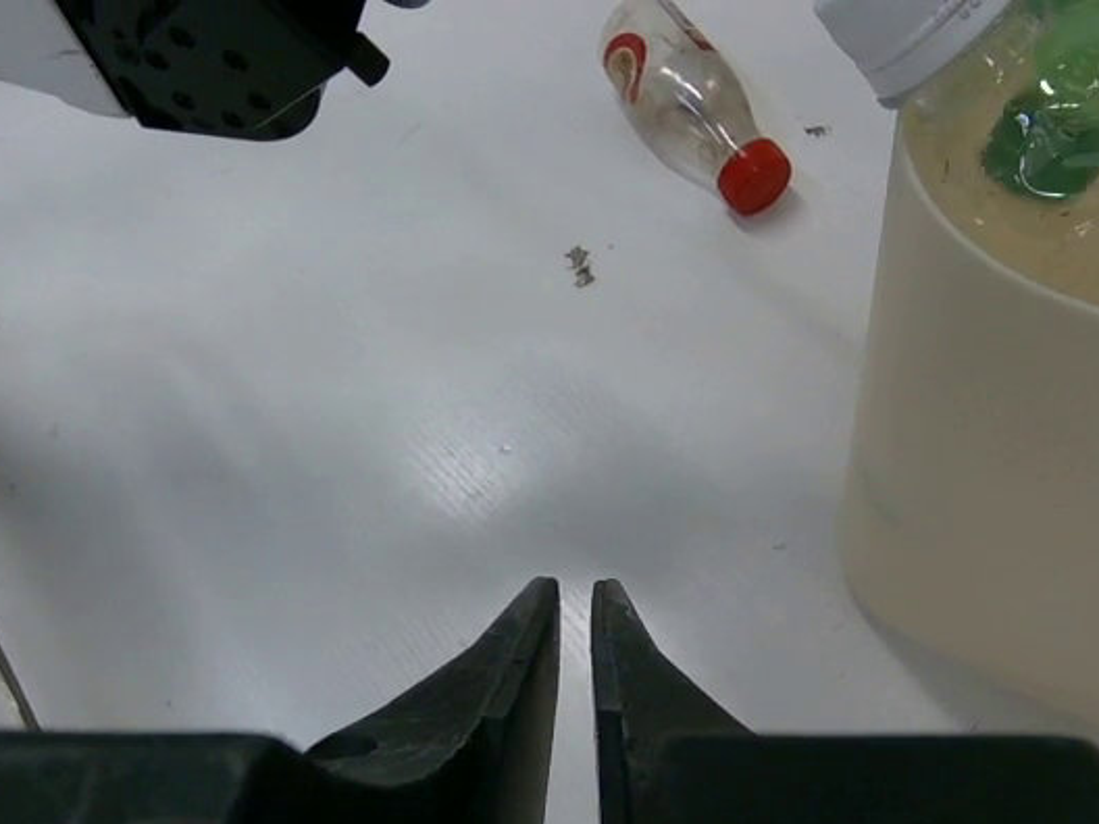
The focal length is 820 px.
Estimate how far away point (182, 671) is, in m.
0.421
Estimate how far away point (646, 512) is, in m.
0.416
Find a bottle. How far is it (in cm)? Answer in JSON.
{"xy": [685, 105], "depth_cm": 47.1}
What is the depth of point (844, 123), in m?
0.495
